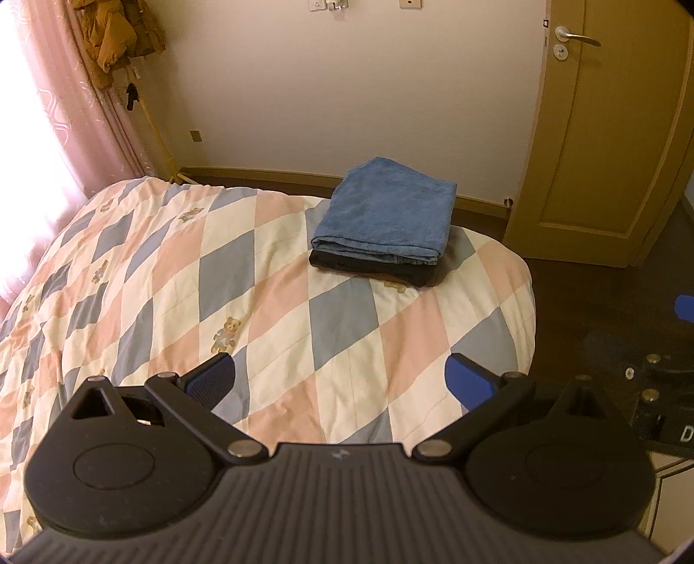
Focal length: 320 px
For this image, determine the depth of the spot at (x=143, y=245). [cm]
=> 72.2
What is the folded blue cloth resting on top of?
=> A dark folded item on the bed
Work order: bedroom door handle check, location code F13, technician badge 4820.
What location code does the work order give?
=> F13
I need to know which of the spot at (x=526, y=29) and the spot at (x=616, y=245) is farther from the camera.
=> spot at (x=616, y=245)
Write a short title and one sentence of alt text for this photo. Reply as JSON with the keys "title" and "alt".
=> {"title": "Bedroom seen from a gripper", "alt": "A black gripper reaches toward a bed with a patterned cover, with a wooden door and a pale wall behind it."}
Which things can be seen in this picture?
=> A bed with a diamond-patterned cover, folded blue and dark fabric, a pink curtain, a mustard-coloured jacket, a wooden door and a black gripper.
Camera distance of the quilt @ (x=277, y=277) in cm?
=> 64.6
